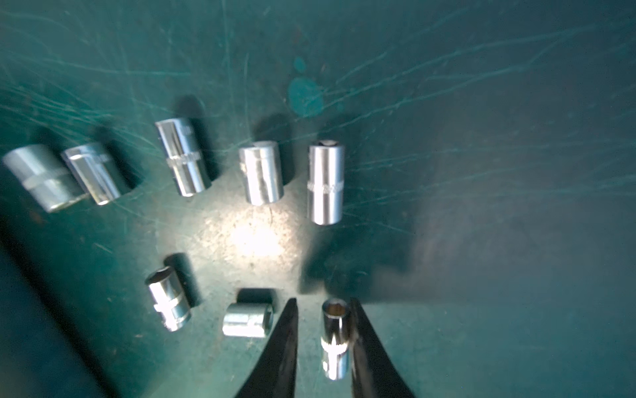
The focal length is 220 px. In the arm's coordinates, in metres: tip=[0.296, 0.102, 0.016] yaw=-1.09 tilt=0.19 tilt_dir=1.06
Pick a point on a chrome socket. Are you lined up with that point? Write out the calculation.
Chrome socket: pixel (335, 341)
Where the gripper would land: (317, 320)
Error right in the image ≈ 0.008 m
Error up in the image ≈ -0.001 m
Image right, in the arm's axes = (cos(yaw), sin(yaw)) = (cos(-1.09), sin(-1.09)) = (0.462, -0.887)
Image up, in the arm's axes = (-sin(yaw), cos(yaw)) = (0.887, 0.462)
Move = error right × image right + error up × image up = 0.008 × (0.462, -0.887) + (-0.001) × (0.887, 0.462) = (0.003, -0.008) m
Goal = tip + move = (0.296, 0.102) + (0.003, -0.008) = (0.299, 0.094) m
Length of the move = √(0.003² + (-0.008)²) = 0.009 m
Lined up (within 0.02 m)? 0.009 < 0.02, so yes
